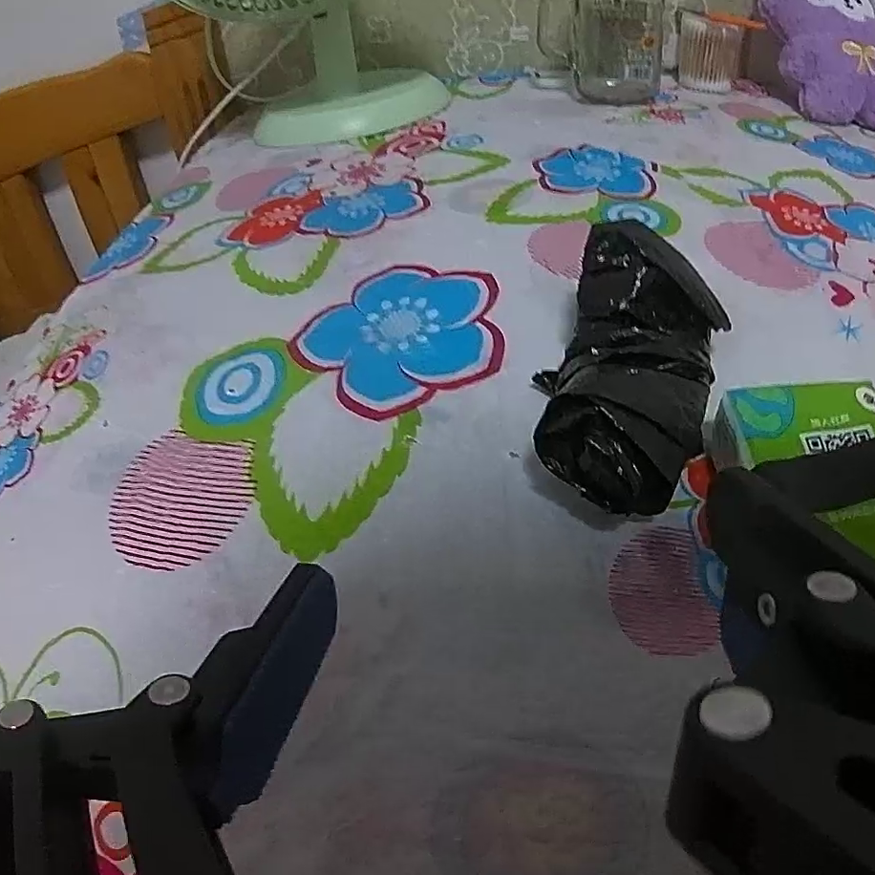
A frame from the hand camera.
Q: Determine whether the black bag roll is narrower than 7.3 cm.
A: yes
